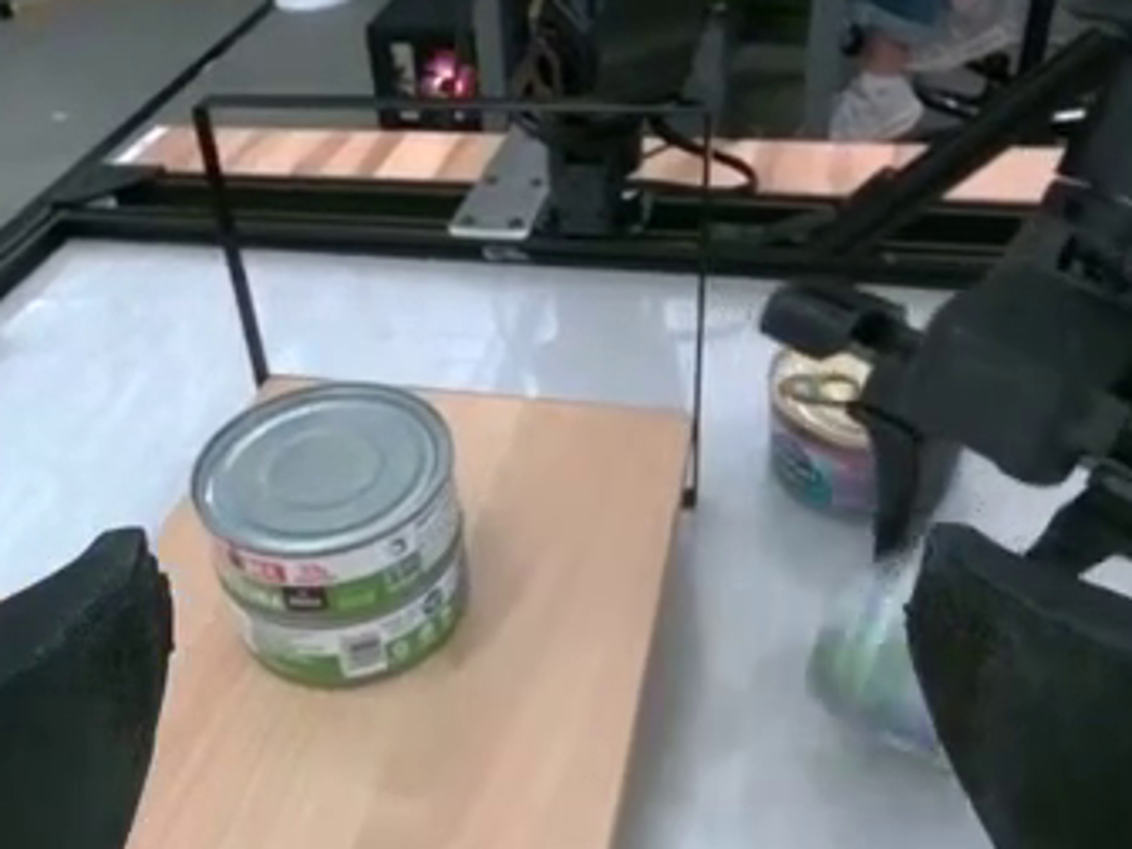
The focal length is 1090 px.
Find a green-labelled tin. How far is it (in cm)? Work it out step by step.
Position in the image: (348, 655)
Opposite edges: (253, 656), (463, 605)
Span in the image = sqrt((463 - 253)^2 + (656 - 605)^2) = 216 px
True span ≈ 7.3 cm
Distance = focal length * true span / span in the image = 1090 * 7.3 / 216 = 36.8 cm
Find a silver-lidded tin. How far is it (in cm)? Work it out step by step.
Position in the image: (328, 490)
Opposite edges: (295, 390), (389, 672)
Span in the image = sqrt((389 - 295)^2 + (672 - 390)^2) = 297 px
True span ≈ 10.1 cm
Distance = focal length * true span / span in the image = 1090 * 10.1 / 297 = 37.1 cm
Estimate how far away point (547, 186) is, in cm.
71.7
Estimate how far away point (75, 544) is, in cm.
52.2
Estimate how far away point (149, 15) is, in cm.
475.0
